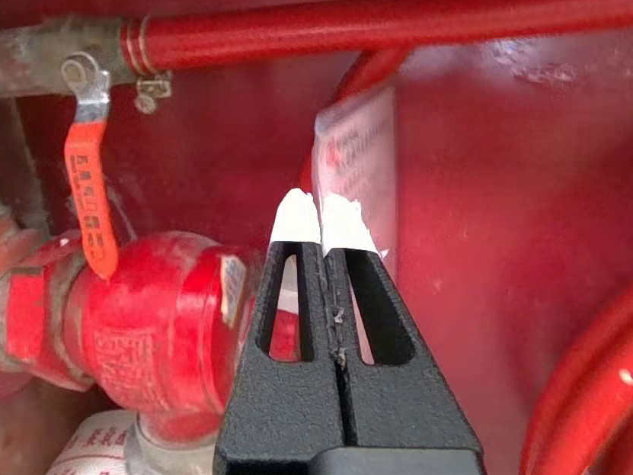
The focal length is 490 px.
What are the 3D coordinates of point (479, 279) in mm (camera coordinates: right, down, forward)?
(100, 26, 315)

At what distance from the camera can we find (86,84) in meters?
0.211

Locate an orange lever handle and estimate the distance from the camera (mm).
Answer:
(88, 197), 212 mm

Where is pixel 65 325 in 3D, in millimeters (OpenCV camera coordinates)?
(-136, 48, 256)

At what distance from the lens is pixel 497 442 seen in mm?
354

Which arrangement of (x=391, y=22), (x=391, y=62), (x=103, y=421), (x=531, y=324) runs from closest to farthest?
(x=391, y=22) < (x=391, y=62) < (x=531, y=324) < (x=103, y=421)

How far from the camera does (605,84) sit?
25.8cm

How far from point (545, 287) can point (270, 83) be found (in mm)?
206

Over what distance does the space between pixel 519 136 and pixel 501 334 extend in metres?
0.126

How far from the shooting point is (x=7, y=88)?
0.232 meters

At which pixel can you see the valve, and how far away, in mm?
(144, 335), 236 mm

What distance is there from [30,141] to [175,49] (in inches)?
8.14

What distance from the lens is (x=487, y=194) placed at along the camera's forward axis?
0.966ft

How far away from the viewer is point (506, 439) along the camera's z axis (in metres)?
0.351

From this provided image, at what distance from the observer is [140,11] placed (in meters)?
0.296

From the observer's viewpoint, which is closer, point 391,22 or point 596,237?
point 391,22

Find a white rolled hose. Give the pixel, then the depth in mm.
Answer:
(91,453), 375 mm

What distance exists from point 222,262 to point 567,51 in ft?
0.671

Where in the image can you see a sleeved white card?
(356, 159)

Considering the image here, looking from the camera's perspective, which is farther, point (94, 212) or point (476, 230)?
point (476, 230)

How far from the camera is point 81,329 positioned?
0.817 ft

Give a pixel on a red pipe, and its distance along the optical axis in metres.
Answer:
(433, 18), 0.200 metres
